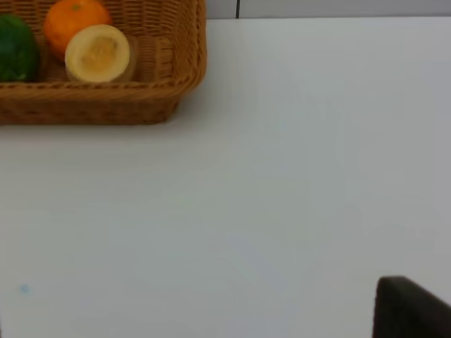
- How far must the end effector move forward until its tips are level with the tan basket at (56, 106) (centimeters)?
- 38.6 cm
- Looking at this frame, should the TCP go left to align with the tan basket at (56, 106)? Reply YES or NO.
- YES
